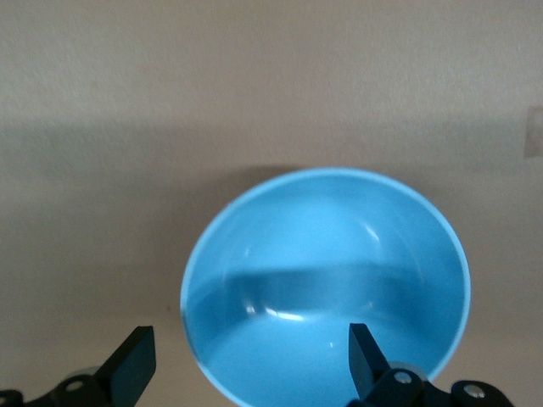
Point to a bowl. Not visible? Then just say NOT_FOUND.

(327, 271)

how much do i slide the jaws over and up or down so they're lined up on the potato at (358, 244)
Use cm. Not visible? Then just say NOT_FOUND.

NOT_FOUND

